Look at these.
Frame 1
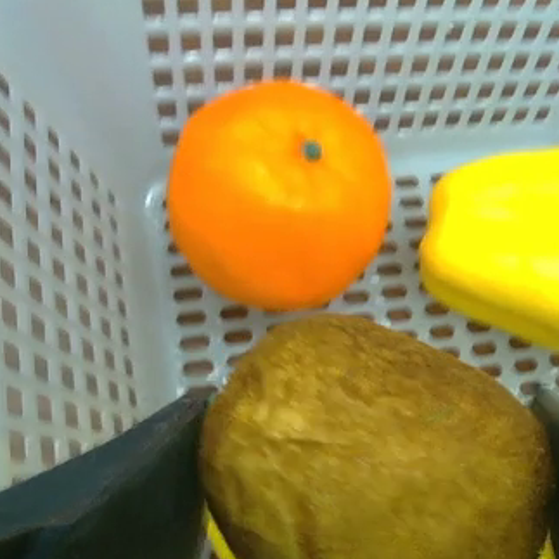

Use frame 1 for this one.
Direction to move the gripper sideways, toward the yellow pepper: right.
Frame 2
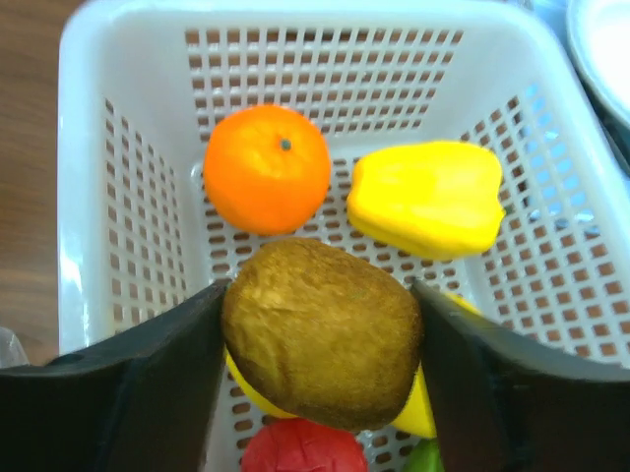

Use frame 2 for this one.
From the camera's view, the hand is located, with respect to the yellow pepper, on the left.
